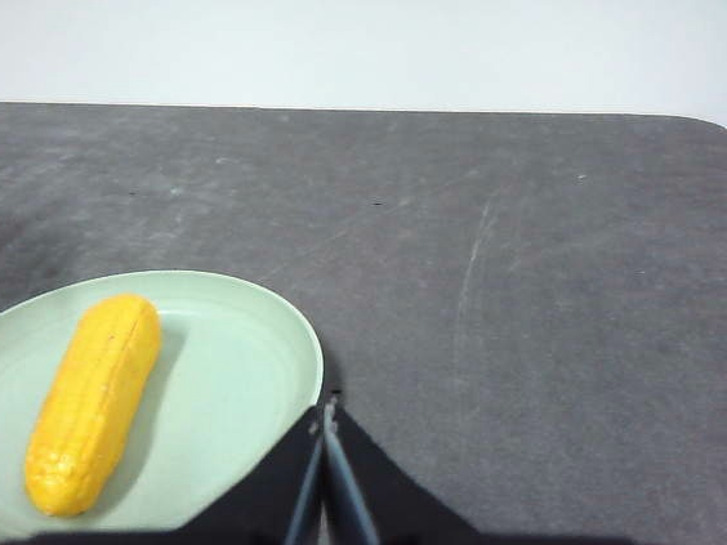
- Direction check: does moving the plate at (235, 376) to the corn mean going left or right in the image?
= left
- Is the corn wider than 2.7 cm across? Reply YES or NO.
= YES.
